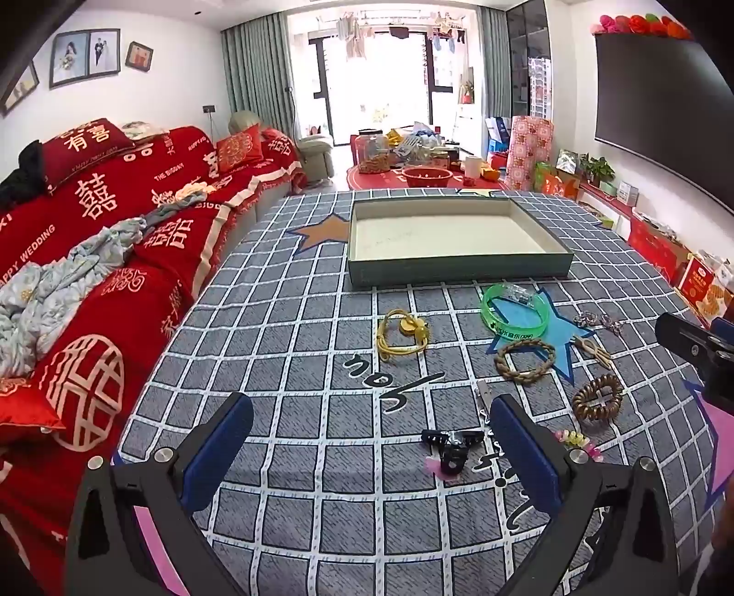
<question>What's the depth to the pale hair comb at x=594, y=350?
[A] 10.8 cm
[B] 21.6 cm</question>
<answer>B</answer>
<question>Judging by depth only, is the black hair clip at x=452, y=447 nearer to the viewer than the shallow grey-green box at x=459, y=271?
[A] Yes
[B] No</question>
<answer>A</answer>
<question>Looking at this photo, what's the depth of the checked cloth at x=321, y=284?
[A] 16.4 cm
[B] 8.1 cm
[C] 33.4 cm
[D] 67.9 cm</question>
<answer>C</answer>
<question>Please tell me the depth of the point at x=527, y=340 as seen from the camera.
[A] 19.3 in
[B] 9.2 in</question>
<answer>B</answer>
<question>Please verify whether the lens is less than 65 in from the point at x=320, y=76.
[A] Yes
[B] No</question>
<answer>B</answer>
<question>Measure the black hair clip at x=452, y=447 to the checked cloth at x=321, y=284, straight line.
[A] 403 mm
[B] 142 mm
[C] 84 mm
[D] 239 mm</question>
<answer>D</answer>
